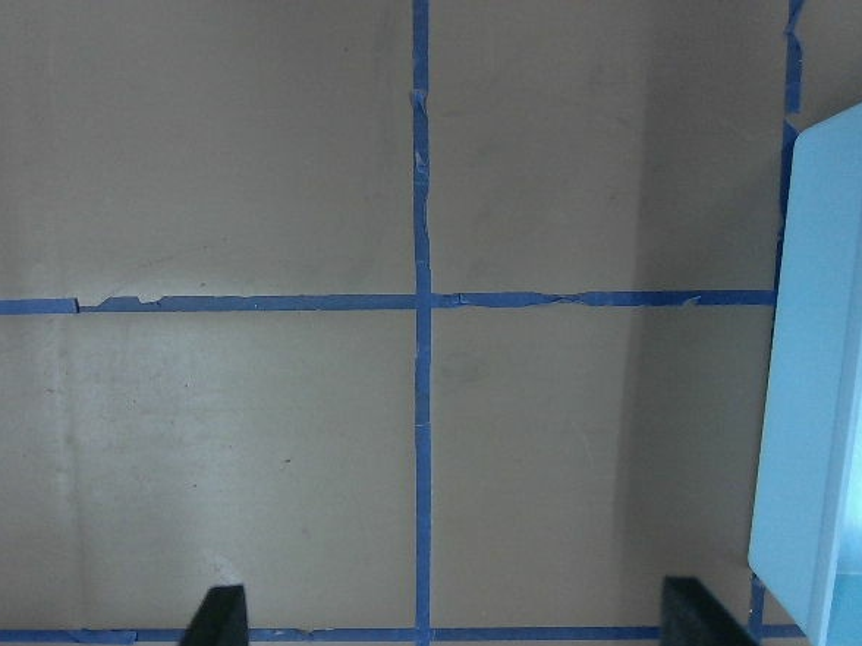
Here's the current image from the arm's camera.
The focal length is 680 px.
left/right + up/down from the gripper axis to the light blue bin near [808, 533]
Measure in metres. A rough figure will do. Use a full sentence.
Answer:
To line the gripper up with the light blue bin near [808, 533] in its own frame, it should move 0.23 m to the right and 0.07 m down.
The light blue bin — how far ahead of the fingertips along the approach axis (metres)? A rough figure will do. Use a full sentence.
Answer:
The forward distance from the fingertips along the approach axis to the light blue bin is 0.23 m.
